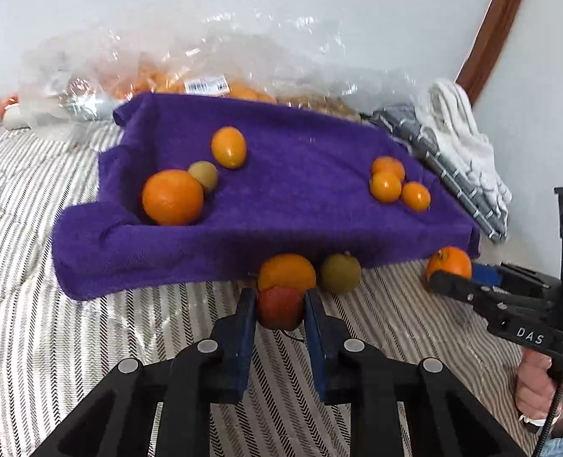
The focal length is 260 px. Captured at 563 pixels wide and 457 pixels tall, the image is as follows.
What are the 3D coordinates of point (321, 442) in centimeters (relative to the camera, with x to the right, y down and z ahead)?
(2.0, 10.7, 9.8)

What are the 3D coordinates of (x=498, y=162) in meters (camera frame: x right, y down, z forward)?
(0.561, -0.170, 0.486)

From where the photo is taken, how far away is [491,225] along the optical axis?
0.316 meters

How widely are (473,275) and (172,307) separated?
0.791 feet

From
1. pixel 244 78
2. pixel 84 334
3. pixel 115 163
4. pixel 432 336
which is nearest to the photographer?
pixel 84 334

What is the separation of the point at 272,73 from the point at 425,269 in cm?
32.8

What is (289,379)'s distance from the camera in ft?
0.398

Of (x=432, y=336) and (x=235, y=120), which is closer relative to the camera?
(x=432, y=336)

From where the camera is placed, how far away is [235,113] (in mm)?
272

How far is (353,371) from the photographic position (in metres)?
0.071

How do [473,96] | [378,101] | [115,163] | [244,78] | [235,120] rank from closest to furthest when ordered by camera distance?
1. [115,163]
2. [235,120]
3. [244,78]
4. [378,101]
5. [473,96]

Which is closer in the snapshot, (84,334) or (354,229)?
(84,334)

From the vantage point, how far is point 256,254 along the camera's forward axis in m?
0.142

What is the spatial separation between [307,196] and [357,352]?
16.9 centimetres

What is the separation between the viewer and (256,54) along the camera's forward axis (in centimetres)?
32.7

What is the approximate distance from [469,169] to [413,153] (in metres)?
0.111

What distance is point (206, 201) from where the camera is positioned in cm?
18.7

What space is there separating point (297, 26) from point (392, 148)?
0.237 metres

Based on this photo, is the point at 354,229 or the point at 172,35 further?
the point at 172,35

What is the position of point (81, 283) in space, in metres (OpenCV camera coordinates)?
(-0.104, 0.029, 0.106)

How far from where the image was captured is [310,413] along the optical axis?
10.9 cm

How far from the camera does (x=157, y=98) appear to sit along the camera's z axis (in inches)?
9.00

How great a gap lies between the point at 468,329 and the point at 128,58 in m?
0.468
